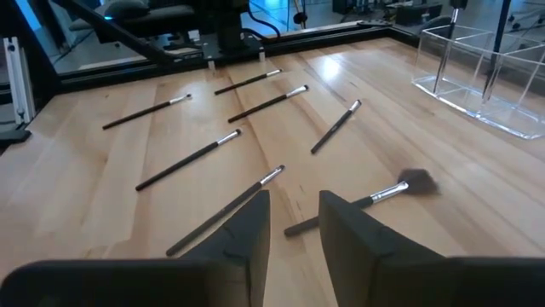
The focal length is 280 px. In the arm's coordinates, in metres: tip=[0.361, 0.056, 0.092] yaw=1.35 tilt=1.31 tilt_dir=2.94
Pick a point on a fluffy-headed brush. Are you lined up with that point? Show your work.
Fluffy-headed brush: pixel (374, 198)
Going straight down, the gripper lands: below the picture
Offset right in the picture: about 0.074 m
Offset up in the picture: about 0.102 m
Picture right, in the arm's axes = (cos(yaw), sin(yaw)) = (cos(1.35), sin(1.35)) = (0.219, 0.976)
Picture up, in the arm's axes = (-sin(yaw), cos(yaw)) = (-0.976, 0.219)
Move = offset right * picture right + offset up * picture up = 0.074 * (0.219, 0.976) + 0.102 * (-0.976, 0.219) = (-0.083, 0.095) m
Target = tip + move = (0.361, 0.056) + (-0.083, 0.095) = (0.278, 0.151) m
Length of the move = sqrt((-0.083)^2 + 0.095^2) = 0.126 m
Lined up (within 0.02 m)? 0.126 >= 0.02, so no
